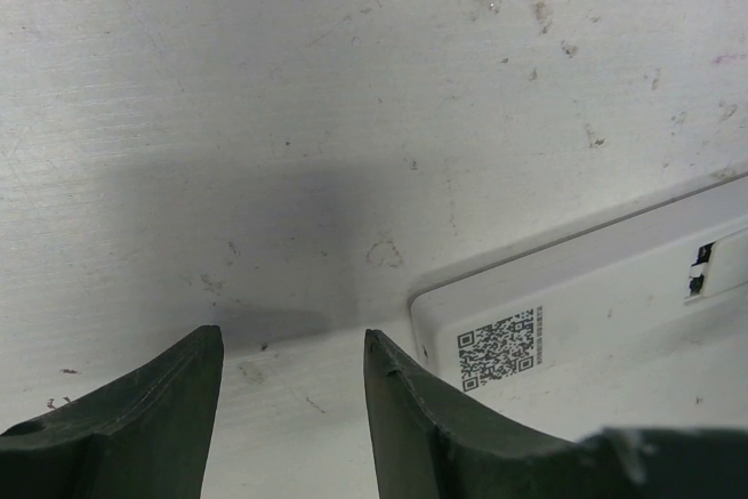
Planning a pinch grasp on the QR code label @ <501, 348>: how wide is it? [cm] Approximately 2.8 cm
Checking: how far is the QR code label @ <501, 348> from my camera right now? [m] Approximately 0.155 m
